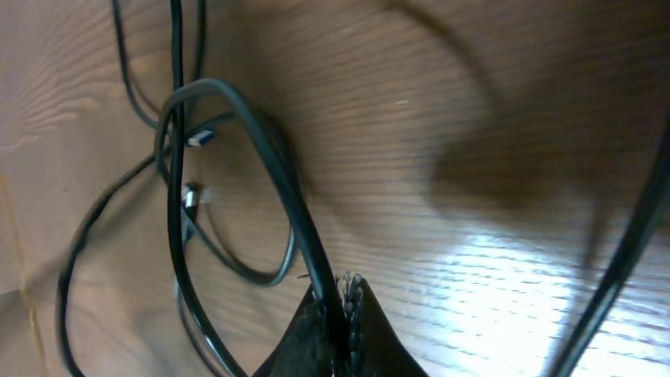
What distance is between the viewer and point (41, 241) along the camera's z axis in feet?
1.697

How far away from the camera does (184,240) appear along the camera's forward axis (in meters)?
0.248

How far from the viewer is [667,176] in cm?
8.9

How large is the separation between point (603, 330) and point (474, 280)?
3.8cm

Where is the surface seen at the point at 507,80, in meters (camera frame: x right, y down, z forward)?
(0.056, -0.034, 0.107)

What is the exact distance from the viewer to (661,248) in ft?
0.301

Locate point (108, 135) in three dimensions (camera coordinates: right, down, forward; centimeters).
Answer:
(-20.1, -4.6, 30.2)

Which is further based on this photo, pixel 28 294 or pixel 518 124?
pixel 28 294

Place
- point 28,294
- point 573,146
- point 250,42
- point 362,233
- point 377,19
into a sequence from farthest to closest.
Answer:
point 28,294 > point 250,42 > point 362,233 > point 377,19 > point 573,146

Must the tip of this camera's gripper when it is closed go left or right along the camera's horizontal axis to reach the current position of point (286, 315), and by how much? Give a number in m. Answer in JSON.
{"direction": "left", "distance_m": 0.026}

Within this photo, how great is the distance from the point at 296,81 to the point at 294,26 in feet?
0.079

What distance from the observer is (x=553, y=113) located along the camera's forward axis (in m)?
0.102

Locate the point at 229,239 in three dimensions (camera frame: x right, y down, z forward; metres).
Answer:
(-0.064, 0.033, 0.214)

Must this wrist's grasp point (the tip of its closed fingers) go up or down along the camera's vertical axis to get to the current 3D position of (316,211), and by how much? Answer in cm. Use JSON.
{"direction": "up", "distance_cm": 2.3}

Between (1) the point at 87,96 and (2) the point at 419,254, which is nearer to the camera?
(2) the point at 419,254

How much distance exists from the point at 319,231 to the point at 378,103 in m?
0.068

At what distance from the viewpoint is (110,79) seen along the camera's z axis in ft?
0.926

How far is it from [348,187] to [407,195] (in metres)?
0.029

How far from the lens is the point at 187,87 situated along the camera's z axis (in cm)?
18.9

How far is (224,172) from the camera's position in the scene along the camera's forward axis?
206 mm

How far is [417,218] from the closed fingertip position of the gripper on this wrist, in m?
0.056

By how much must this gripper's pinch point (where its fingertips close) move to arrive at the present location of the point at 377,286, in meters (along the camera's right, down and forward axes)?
(0.020, 0.009, 0.056)

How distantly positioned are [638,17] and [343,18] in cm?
9.4

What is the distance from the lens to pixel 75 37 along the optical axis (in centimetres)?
31.1

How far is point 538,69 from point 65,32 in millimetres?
407

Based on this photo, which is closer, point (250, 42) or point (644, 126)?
point (644, 126)

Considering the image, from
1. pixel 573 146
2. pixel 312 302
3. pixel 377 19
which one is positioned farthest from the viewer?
pixel 377 19
